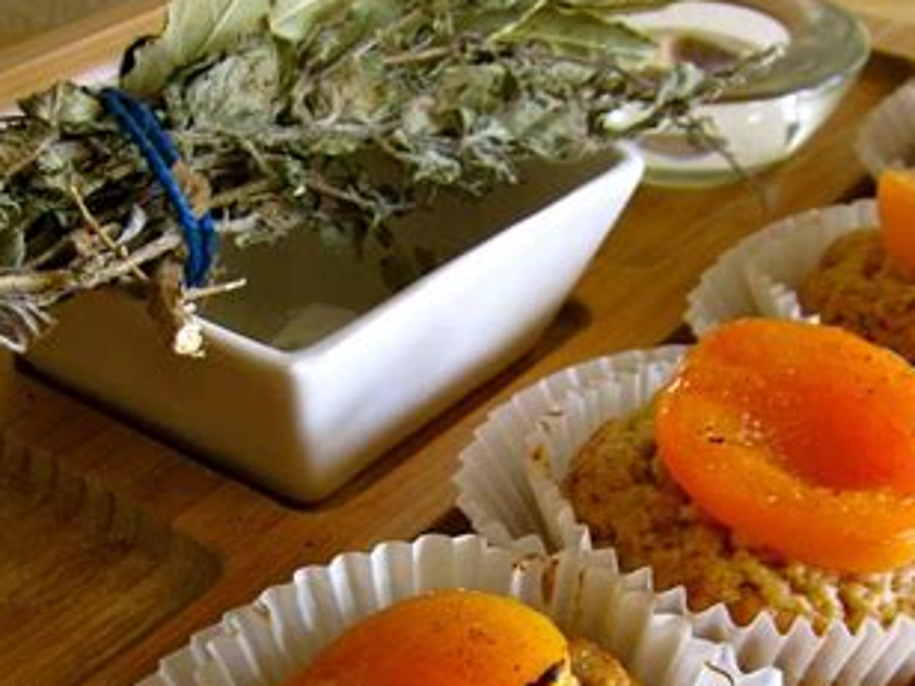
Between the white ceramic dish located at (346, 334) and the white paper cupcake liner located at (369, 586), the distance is 1.4in.
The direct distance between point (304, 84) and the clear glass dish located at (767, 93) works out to 4.4in.
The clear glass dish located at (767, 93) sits 16.5in from the camera.
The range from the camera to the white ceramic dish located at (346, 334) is 12.8in.
